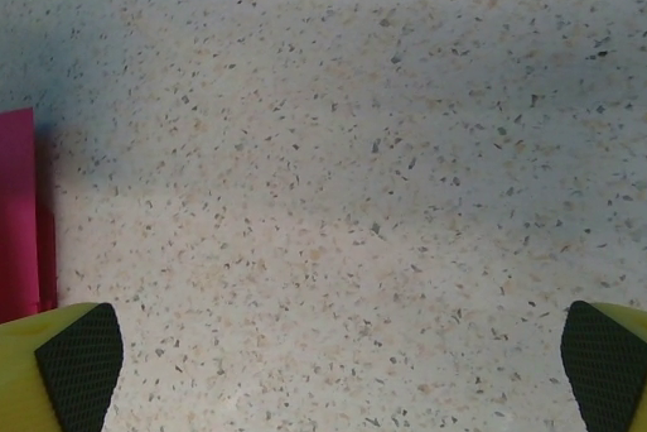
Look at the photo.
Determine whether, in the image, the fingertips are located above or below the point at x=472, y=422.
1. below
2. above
2.
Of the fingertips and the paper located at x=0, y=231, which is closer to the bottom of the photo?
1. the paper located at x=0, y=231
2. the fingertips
2.
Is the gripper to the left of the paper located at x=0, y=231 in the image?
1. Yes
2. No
2.
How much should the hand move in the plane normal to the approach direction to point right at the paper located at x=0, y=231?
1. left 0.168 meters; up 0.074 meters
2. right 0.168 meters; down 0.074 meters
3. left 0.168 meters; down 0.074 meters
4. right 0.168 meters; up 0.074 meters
3.
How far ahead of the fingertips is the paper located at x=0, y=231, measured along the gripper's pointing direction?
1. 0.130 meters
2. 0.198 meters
1.
